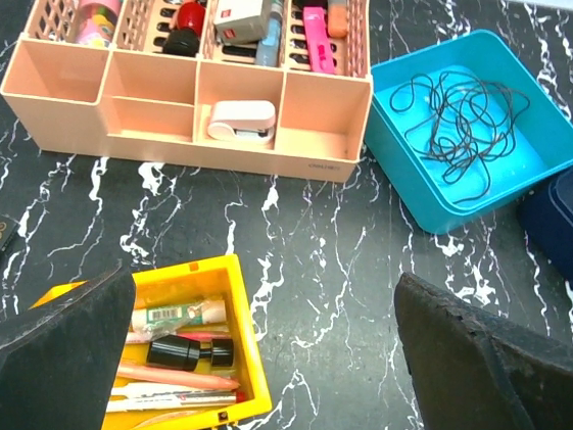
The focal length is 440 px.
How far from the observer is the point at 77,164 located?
0.443m

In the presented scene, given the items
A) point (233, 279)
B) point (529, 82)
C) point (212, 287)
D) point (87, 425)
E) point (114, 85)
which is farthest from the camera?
point (529, 82)

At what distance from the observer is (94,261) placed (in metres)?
0.405

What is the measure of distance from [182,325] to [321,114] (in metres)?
0.254

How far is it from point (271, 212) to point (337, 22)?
0.259 metres

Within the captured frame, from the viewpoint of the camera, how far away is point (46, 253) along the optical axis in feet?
1.319

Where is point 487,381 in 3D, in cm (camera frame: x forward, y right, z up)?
(8.7, 4.0, -3.3)

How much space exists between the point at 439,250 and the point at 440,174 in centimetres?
8.9

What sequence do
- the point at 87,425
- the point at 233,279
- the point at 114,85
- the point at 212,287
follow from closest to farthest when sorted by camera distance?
the point at 87,425 → the point at 233,279 → the point at 212,287 → the point at 114,85

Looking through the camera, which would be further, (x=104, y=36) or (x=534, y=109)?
(x=534, y=109)

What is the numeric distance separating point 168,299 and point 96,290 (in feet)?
0.850

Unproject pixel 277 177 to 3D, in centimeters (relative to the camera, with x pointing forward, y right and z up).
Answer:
(46.8, -1.0, 3.9)

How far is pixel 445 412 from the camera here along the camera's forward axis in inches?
4.24

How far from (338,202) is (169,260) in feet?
0.598

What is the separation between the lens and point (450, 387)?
0.105m

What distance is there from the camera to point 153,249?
0.418 metres

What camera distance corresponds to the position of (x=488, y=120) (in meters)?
0.533

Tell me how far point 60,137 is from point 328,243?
28.3 centimetres

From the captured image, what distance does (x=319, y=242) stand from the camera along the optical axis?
17.50 inches

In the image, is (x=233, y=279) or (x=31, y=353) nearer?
(x=31, y=353)

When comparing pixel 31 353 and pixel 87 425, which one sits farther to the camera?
pixel 87 425

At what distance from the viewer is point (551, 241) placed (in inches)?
18.06

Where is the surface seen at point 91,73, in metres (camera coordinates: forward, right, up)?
(0.421, -0.189, 0.137)
